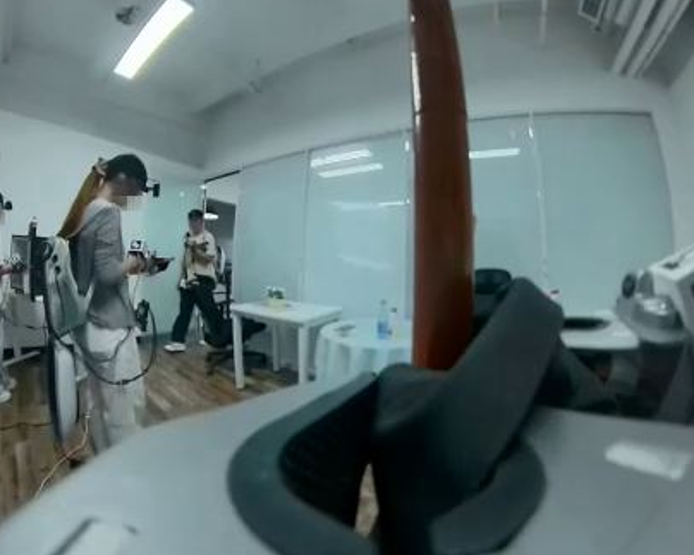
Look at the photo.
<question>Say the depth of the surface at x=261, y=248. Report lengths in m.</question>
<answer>3.001 metres.</answer>
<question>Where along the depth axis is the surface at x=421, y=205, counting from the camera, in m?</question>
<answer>0.121 metres.</answer>
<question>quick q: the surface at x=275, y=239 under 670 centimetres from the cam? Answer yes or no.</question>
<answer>Yes.</answer>
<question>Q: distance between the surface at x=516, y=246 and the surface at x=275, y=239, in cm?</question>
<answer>241.1 centimetres.</answer>
